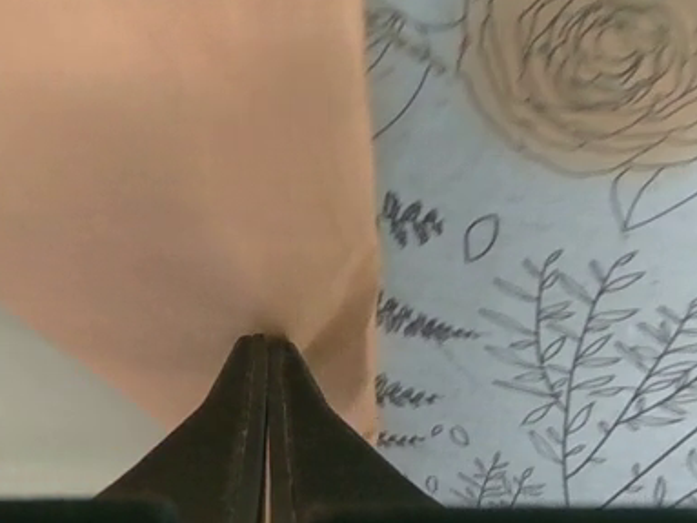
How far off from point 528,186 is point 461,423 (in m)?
0.052

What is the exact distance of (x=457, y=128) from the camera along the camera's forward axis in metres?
0.110

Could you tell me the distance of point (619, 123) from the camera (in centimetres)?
10.5

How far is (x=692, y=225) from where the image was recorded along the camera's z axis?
4.37 inches

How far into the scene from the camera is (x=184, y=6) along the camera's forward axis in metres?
0.107

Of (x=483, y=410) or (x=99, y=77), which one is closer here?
(x=99, y=77)

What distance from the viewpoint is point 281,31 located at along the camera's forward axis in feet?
0.348

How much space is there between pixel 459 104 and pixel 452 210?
1.7 centimetres

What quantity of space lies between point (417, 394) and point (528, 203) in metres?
0.046

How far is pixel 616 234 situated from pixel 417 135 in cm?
3.2

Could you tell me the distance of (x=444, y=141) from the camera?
11.2cm

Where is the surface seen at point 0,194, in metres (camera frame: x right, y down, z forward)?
(-0.063, -0.012, 0.137)

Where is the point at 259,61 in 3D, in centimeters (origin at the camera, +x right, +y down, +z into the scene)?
(-1.3, -2.8, 11.0)

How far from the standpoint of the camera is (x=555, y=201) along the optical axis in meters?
0.114

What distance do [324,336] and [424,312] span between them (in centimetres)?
1.9

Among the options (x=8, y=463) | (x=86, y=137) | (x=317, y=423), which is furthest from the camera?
(x=8, y=463)

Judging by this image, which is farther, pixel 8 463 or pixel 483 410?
pixel 8 463

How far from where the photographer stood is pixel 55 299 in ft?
0.496

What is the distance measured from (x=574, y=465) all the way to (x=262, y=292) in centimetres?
6.5

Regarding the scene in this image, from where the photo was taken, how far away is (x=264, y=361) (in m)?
0.128

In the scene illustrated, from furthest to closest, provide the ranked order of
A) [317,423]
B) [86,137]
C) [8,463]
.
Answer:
1. [8,463]
2. [86,137]
3. [317,423]

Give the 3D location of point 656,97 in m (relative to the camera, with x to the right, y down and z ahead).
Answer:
(0.039, -0.021, 0.101)

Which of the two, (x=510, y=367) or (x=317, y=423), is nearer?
(x=317, y=423)
